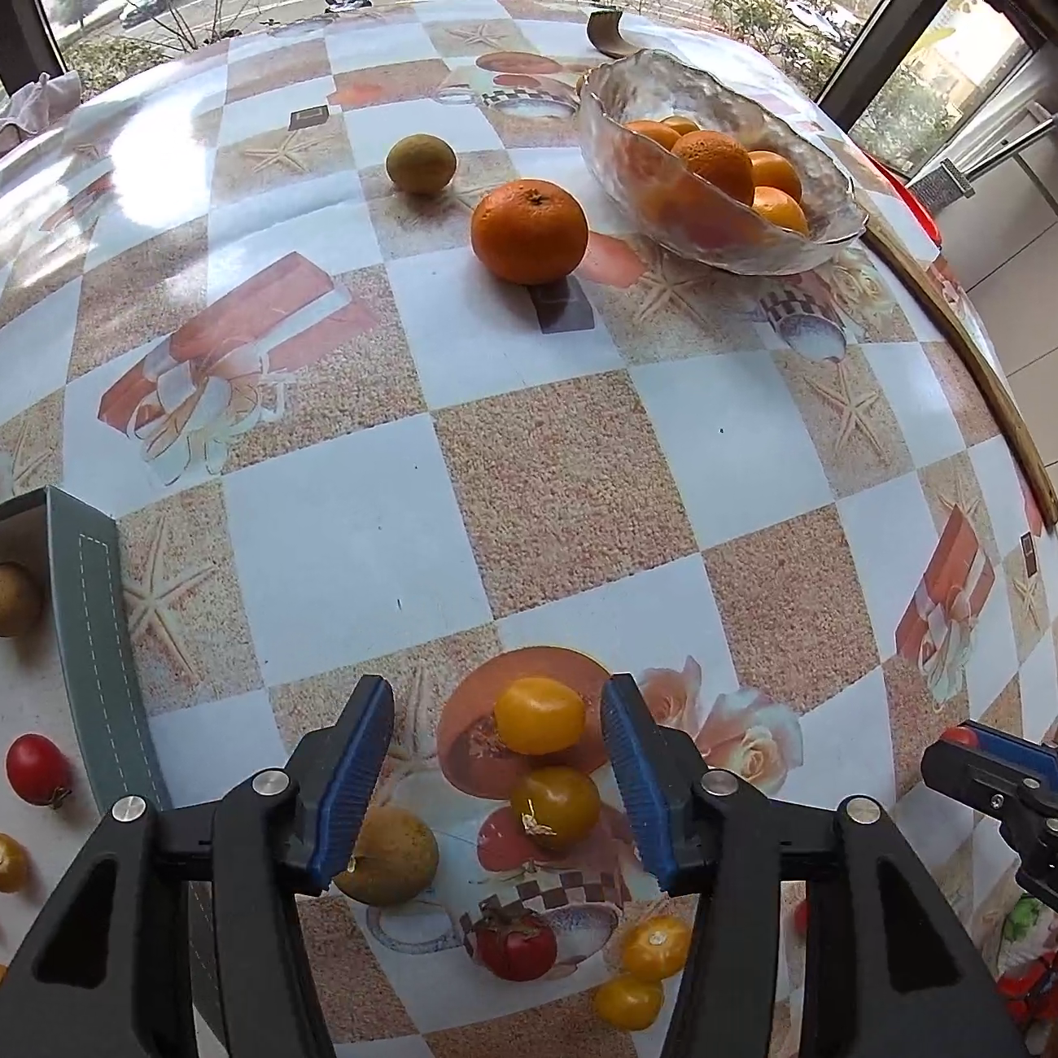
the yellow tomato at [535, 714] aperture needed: 22 millimeters
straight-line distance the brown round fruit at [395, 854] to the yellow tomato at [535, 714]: 48 millimeters
